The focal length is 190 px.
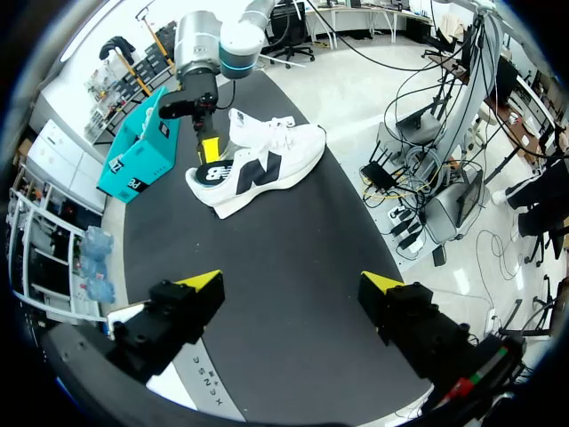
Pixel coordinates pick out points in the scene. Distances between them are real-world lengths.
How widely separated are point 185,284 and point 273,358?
30.1cm

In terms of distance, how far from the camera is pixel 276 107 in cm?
49.8

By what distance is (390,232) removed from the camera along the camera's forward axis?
2.830ft

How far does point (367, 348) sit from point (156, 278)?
1.627ft

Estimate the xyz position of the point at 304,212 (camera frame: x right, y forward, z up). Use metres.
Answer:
(0.030, 0.353, -0.005)

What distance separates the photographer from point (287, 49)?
202.3cm

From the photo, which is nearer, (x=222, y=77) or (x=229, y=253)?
(x=229, y=253)

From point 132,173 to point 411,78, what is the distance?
9.016 ft

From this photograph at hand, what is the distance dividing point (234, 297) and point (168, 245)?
22.8 cm

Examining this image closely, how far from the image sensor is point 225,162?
1.076 feet

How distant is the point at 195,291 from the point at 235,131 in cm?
26.4

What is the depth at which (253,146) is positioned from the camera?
31.0 centimetres

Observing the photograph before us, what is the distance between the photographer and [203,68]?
25.1 cm

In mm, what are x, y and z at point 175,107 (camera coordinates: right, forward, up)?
(-194, 243, 175)

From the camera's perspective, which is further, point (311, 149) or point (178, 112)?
point (311, 149)

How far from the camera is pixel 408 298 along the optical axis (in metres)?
0.064

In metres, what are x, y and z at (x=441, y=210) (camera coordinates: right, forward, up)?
(0.737, 0.682, -0.004)

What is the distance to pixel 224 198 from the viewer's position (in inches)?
13.32

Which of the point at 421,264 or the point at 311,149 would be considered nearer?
the point at 311,149

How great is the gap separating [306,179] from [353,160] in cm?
86.1

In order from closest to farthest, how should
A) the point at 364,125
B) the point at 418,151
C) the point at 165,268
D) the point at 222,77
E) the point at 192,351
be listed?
the point at 192,351 → the point at 165,268 → the point at 418,151 → the point at 364,125 → the point at 222,77

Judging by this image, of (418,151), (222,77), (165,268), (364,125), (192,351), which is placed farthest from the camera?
(222,77)

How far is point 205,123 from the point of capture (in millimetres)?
286
